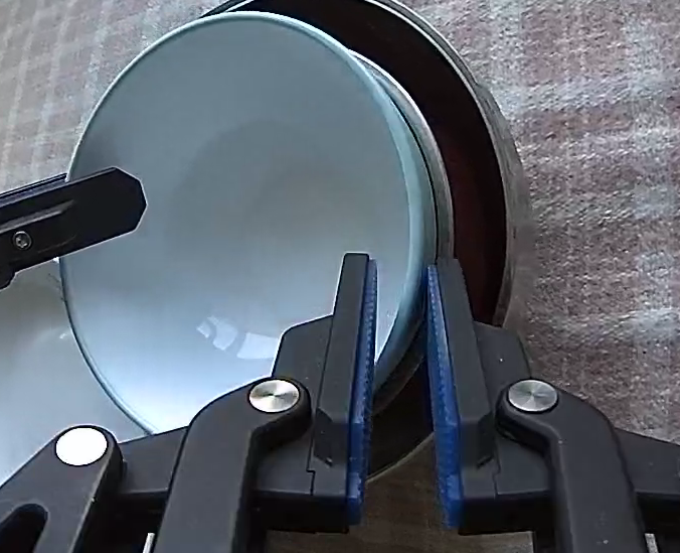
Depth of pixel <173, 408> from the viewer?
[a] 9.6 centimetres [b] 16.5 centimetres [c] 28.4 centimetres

b

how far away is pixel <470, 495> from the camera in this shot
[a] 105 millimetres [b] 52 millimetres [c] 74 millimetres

c

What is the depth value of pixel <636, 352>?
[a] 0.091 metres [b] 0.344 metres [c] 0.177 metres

c

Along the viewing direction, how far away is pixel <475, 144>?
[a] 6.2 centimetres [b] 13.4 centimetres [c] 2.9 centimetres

b

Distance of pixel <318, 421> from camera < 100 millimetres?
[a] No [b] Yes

b

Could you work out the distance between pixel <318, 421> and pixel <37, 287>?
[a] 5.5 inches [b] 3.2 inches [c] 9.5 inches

c

